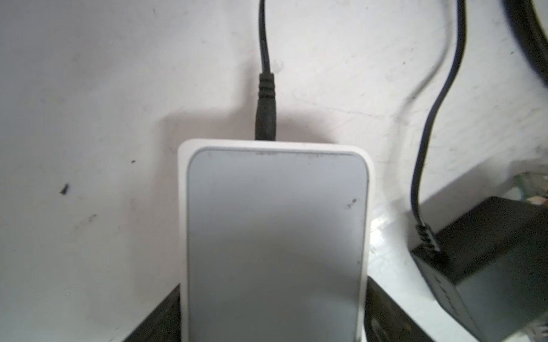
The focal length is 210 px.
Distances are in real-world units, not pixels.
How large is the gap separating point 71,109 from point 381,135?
134mm

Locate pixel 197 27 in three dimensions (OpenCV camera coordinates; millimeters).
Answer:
(-31, -55, 84)

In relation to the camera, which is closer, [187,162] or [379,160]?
[187,162]

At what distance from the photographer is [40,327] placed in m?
0.097

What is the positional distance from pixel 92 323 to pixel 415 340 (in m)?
0.134

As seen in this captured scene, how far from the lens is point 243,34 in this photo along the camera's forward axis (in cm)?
8.5

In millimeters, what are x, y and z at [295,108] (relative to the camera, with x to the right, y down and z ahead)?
(9, -25, 90)

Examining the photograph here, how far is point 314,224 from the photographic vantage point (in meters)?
0.075

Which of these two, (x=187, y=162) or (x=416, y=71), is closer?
(x=187, y=162)

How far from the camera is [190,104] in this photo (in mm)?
88

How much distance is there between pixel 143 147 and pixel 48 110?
0.040 m

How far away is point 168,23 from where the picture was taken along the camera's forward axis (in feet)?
0.275

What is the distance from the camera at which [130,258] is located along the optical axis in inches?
3.76

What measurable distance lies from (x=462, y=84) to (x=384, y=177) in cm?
5.2

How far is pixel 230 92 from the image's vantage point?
8.8 cm

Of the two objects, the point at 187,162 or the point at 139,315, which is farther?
the point at 139,315

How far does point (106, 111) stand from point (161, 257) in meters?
0.065

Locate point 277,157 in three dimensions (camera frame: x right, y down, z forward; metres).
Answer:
(0.001, -0.004, 0.072)

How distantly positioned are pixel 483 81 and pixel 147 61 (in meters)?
0.149

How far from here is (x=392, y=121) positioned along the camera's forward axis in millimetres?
93

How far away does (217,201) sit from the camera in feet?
0.236
